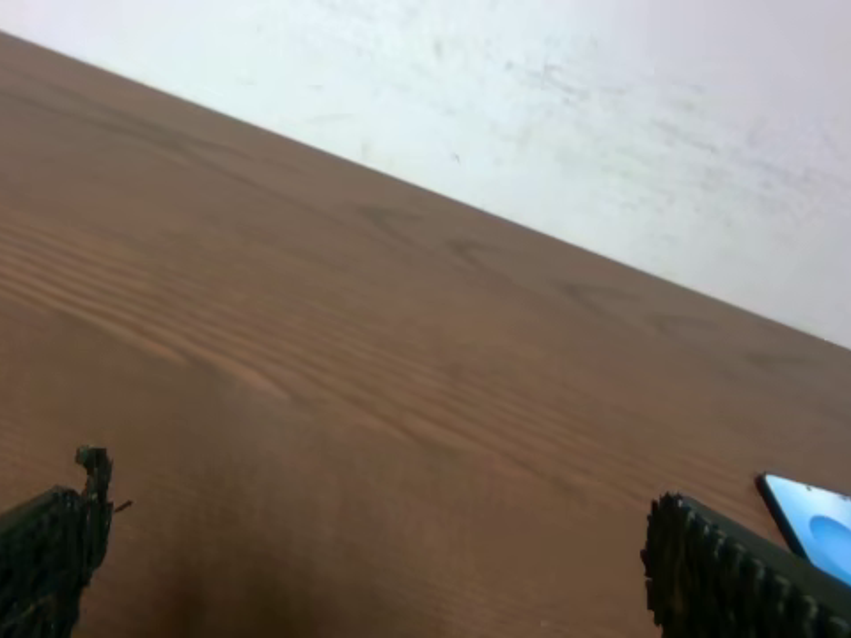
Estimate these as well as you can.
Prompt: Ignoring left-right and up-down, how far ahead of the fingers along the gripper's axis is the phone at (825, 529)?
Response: 197 millimetres

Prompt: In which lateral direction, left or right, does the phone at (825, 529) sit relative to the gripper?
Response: Right

